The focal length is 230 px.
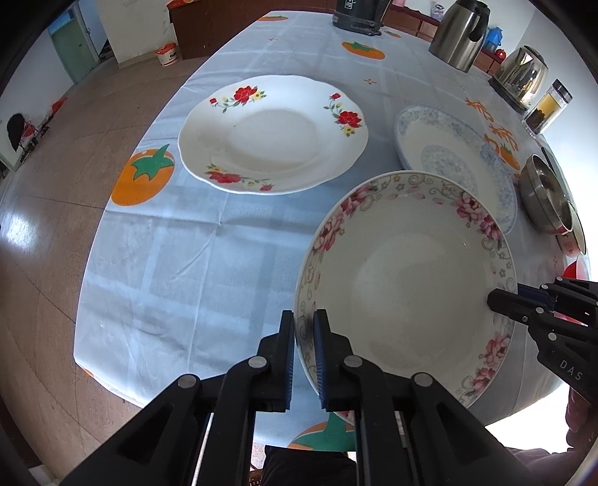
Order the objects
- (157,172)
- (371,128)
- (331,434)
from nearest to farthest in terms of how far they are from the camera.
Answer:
(331,434) < (157,172) < (371,128)

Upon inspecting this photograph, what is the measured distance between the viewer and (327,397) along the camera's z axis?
0.212 ft

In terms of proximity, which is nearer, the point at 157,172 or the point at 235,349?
the point at 235,349

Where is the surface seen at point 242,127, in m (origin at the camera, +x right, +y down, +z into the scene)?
(-0.063, -0.138, 0.210)

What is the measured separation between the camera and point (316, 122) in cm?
21.4

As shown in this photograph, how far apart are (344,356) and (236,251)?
122 millimetres

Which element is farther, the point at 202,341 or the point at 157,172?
the point at 157,172

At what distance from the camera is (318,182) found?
16.2 centimetres

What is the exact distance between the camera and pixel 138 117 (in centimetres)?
133.1

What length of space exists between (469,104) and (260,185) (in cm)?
45.2

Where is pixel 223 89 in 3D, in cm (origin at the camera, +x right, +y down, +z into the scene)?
(-8.8, -19.0, 19.8)

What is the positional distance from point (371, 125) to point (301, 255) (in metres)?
0.177

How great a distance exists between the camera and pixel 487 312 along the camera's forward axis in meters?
0.136

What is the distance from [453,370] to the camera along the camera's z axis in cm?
13.0

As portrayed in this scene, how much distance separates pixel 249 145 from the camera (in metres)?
0.204

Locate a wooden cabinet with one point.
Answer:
(194,25)

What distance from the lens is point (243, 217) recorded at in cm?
18.4

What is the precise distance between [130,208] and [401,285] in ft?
0.838

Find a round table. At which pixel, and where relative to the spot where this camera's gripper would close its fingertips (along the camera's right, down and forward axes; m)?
(231,239), offset (-0.055, -0.049, 0.047)
